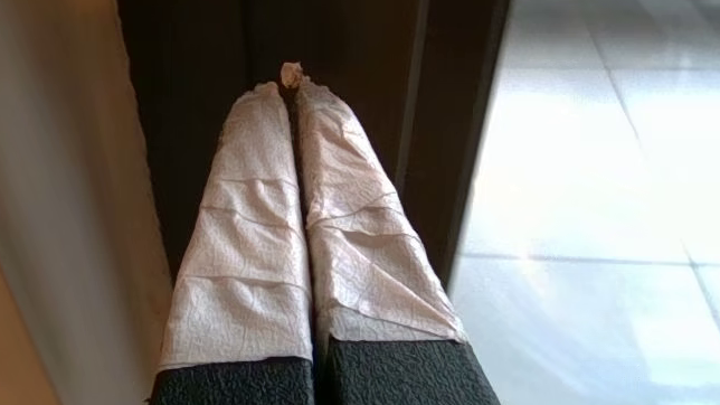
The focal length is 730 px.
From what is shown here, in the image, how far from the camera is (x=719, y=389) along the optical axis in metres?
1.282

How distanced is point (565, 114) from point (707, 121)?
291 millimetres

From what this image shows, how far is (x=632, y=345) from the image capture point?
4.326ft

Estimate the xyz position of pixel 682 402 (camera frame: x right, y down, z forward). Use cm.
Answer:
(49.0, 30.7, 125.9)

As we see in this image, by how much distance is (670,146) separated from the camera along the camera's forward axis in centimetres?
164.8

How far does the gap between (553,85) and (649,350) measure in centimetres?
67.1

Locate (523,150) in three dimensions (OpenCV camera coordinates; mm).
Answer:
(335, -112, 1616)

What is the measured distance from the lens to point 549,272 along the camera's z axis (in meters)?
1.406

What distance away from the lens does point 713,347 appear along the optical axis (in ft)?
4.366

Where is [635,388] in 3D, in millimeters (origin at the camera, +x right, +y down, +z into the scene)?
(424, 291, 1265)

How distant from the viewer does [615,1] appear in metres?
1.966

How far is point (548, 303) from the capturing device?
53.52 inches

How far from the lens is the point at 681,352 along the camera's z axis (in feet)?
4.324

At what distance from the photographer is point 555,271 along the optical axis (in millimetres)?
1408
